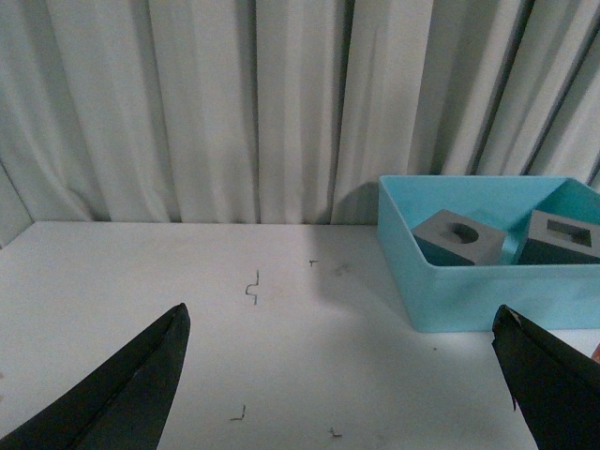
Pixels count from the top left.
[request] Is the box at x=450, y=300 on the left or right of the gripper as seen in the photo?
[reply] right
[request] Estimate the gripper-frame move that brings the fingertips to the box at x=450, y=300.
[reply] right by 155 mm; down by 199 mm; forward by 235 mm
